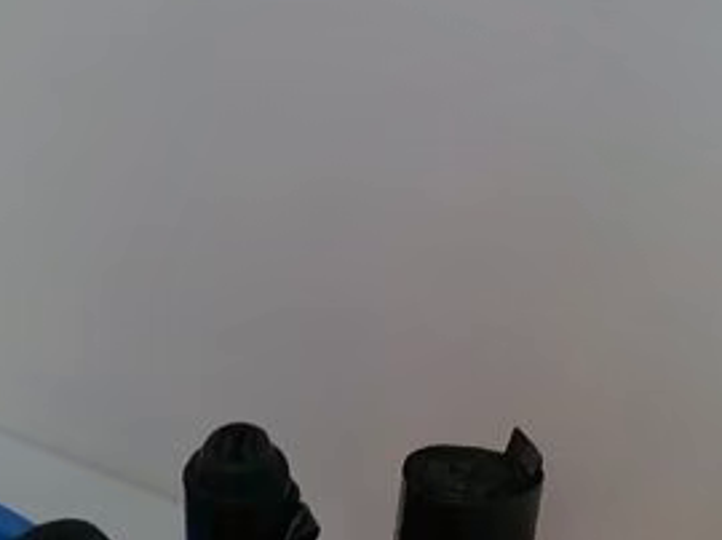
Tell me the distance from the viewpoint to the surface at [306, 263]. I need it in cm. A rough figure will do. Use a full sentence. Relative to the camera, the surface at [306, 263] sits at a depth of 50 cm.
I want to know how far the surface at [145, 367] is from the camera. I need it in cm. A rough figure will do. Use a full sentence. From where the picture was taken, the surface at [145, 367] is about 57 cm away.
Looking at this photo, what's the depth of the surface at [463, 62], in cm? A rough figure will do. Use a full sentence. The z-distance from the camera to the surface at [463, 62] is 43 cm.
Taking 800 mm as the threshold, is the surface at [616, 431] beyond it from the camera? No
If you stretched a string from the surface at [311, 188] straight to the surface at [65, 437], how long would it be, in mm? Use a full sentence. Between the surface at [311, 188] and the surface at [65, 437], the distance is 248 mm.
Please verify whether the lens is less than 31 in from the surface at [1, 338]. Yes
